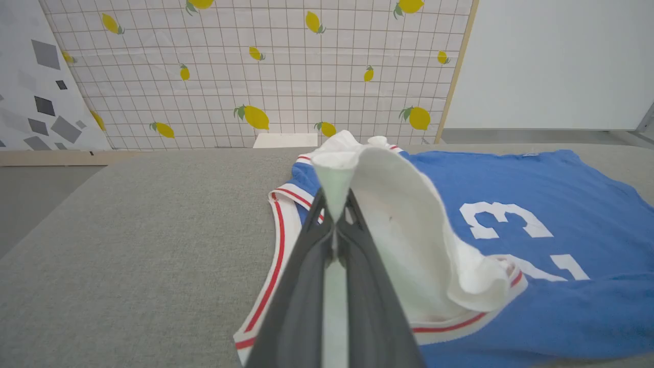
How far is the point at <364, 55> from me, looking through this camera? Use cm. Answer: 79.2
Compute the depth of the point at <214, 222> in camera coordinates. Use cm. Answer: 26.8
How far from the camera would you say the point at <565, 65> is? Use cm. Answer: 101.8
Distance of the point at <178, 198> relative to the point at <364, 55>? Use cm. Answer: 70.5
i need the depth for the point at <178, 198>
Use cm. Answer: 30.5
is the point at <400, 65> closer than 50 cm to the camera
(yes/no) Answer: no
